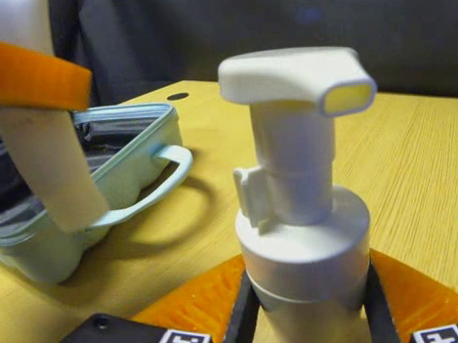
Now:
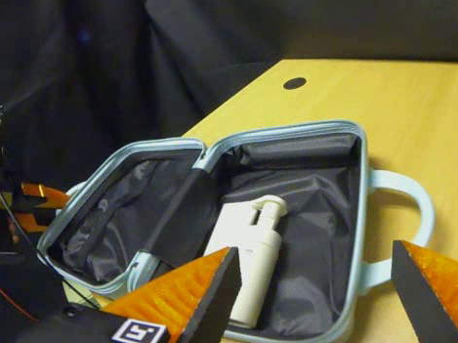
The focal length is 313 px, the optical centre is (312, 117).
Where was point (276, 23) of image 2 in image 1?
[178, 42]
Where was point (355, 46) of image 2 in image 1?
hidden
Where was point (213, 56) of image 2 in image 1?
[127, 70]
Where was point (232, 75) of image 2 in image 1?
[138, 89]
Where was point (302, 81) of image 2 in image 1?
[184, 95]
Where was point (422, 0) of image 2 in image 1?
[296, 20]
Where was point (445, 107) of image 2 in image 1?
hidden
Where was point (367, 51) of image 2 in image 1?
hidden
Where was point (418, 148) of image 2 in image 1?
[235, 147]
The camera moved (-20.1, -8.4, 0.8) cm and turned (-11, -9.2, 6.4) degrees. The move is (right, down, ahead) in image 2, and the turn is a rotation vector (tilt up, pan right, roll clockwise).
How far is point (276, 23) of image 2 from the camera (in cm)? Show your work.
In image 1: (178, 42)
Lens distortion: too large to triangulate
Depth by eye ≈ 81.2 cm
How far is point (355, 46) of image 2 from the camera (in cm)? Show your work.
In image 1: hidden, so can't triangulate
Depth by eye ≈ 75.6 cm
